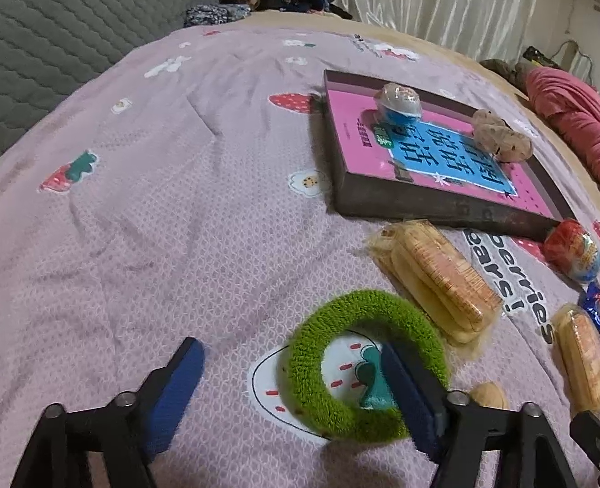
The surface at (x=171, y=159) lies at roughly 206 mm from the camera.
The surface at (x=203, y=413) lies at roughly 101 mm from the camera.
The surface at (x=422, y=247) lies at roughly 152 mm from the camera.
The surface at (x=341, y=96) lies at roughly 324 mm from the camera.
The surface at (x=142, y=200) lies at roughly 173 mm from the camera.
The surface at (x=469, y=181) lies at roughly 248 mm from the camera.
